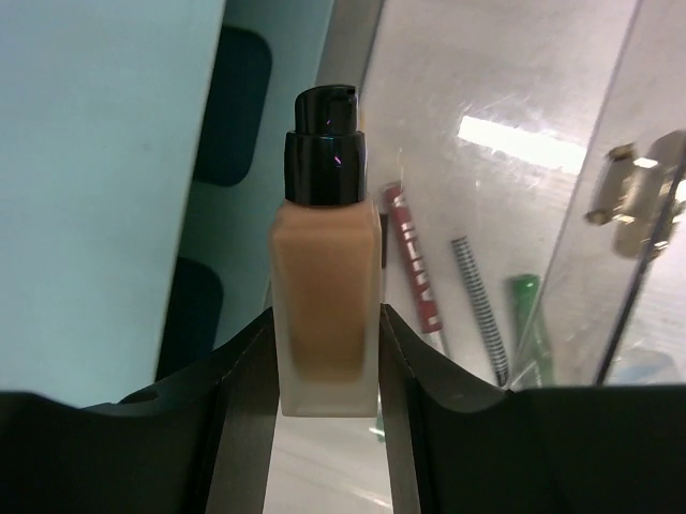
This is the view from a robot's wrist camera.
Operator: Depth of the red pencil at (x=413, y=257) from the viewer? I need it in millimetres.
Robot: I'd estimate 260 mm.
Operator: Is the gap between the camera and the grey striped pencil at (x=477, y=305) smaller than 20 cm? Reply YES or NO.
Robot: NO.
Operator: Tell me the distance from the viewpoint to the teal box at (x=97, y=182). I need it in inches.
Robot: Its depth is about 5.2 in.
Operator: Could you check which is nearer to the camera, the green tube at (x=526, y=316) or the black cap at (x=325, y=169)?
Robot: It's the black cap.
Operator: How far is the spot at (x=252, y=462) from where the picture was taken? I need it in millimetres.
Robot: Approximately 94 mm.
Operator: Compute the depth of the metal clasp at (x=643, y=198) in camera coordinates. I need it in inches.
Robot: The metal clasp at (x=643, y=198) sits about 9.1 in away.
